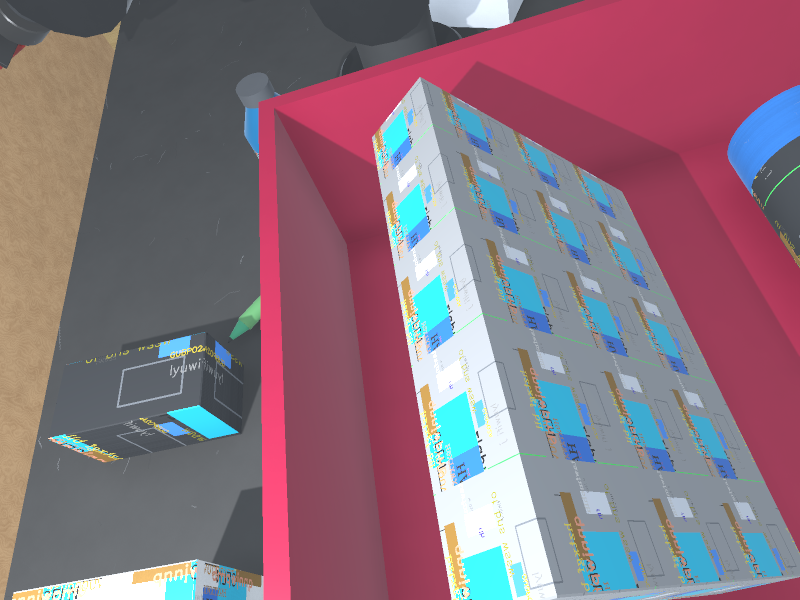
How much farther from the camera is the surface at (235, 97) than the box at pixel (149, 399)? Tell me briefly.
Around 289 mm deeper.

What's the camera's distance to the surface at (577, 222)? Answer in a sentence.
It's roughly 375 mm from the lens.

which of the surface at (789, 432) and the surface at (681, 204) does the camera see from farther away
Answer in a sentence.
It's the surface at (681, 204).

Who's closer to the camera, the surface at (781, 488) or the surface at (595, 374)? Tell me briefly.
The surface at (595, 374), I think.

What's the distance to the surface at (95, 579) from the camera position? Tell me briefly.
Estimated at 271 mm.

